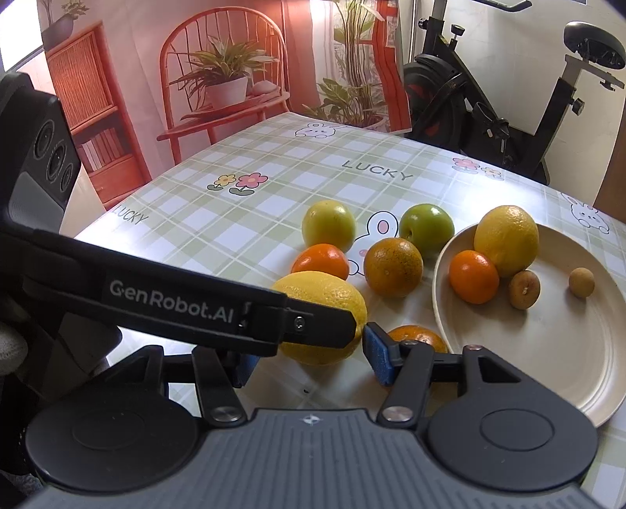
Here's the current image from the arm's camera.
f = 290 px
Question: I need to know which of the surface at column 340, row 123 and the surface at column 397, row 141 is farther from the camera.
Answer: The surface at column 340, row 123.

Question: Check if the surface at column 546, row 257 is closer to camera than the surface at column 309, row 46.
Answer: Yes.

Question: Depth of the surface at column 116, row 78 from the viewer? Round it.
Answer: Roughly 22 in.

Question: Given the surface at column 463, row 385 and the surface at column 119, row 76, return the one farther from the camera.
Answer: The surface at column 119, row 76.

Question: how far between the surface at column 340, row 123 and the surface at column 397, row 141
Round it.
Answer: Roughly 26 in.

